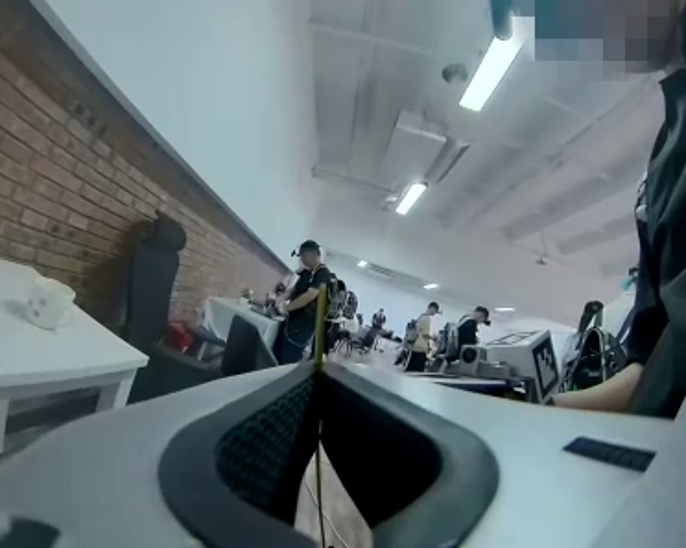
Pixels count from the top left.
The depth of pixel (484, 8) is 132cm.
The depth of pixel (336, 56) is 206cm.
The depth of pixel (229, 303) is 234cm.
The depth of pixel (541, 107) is 206cm.
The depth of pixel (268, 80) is 156cm.
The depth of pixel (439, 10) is 142cm.
